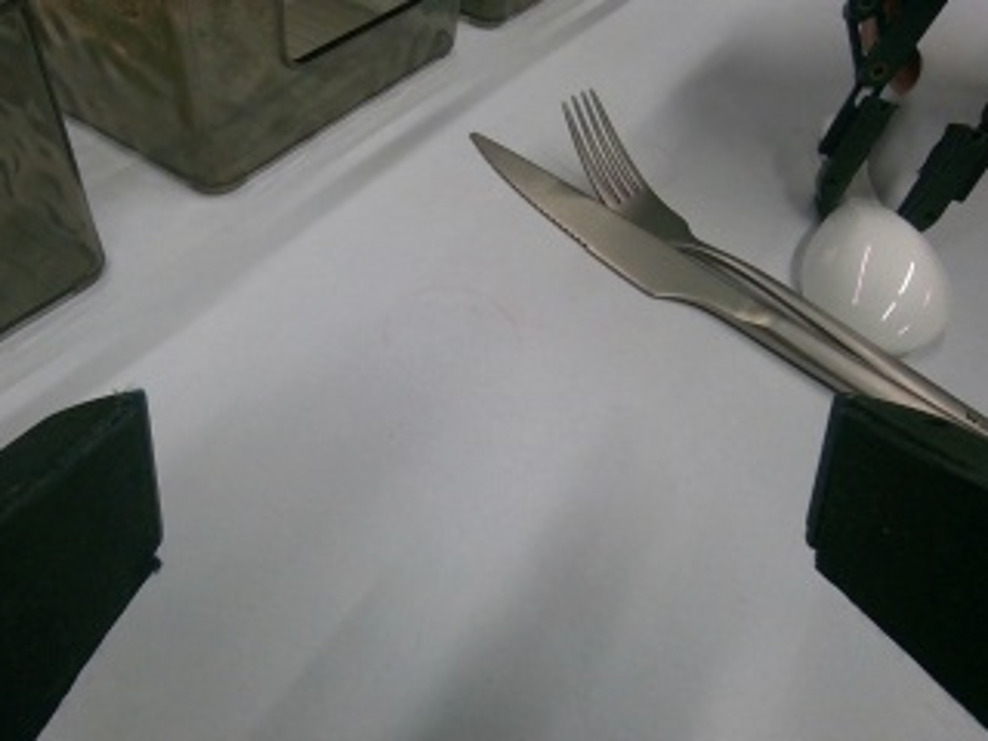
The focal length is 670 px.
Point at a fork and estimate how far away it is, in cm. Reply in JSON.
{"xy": [625, 192], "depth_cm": 24.3}
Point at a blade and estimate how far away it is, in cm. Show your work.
Pixel: (637, 254)
Endpoints: (497, 172), (738, 316)
Size in the image = √((738 − 497)² + (316 − 172)²) = 281 px
Actual size ≈ 9.7 cm
Distance from the camera = focal length × actual size ÷ size in the image = 670 × 9.7 ÷ 281 = 23.1 cm
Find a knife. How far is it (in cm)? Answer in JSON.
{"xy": [674, 279], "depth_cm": 21.5}
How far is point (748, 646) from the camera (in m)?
0.147
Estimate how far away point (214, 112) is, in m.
0.202
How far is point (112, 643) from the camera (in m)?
0.134
